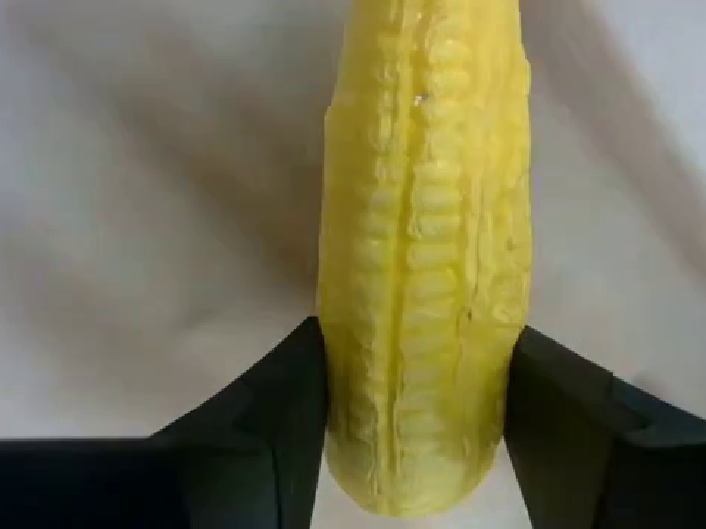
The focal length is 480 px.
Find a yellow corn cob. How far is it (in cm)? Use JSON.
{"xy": [425, 240], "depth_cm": 7.9}
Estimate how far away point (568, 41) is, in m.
0.113
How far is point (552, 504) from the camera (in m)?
0.079
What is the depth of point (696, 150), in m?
0.127
